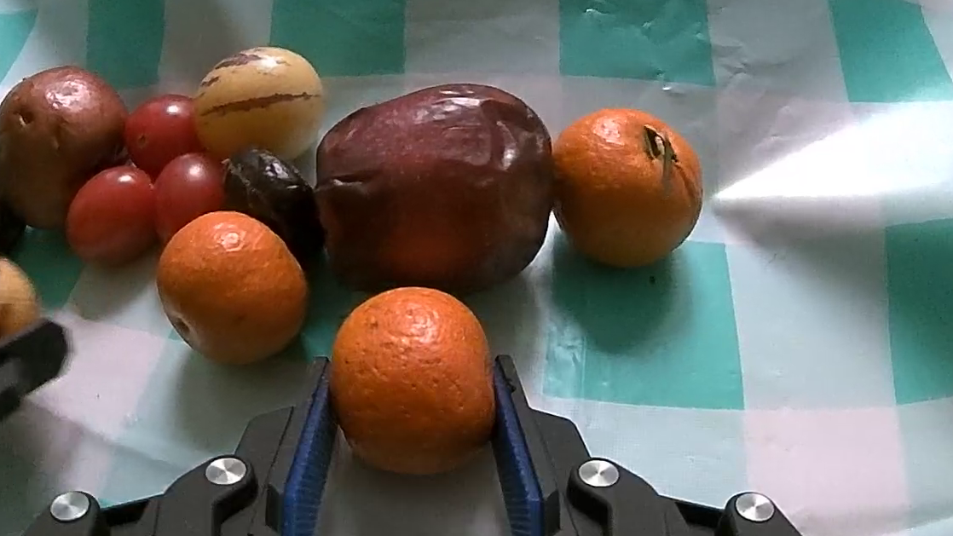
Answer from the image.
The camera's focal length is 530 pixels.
Looking at the small orange tangerine, how wide is it, in millimeters?
33
Estimate depth: the large wrinkled dark-red apple. In millimeters, please.
118
Could you figure out which of the dark brown date-like fruit at pixel (273, 196) and the crinkled teal-and-white checked plastic cloth is farther away?
crinkled teal-and-white checked plastic cloth
So how far away from us is the small orange tangerine in this picture, in millimeters?
95
What's the straight distance from the reddish-brown round fruit at pixel (57, 145) over to the crinkled teal-and-white checked plastic cloth at pixel (648, 21), in millimeters?
216
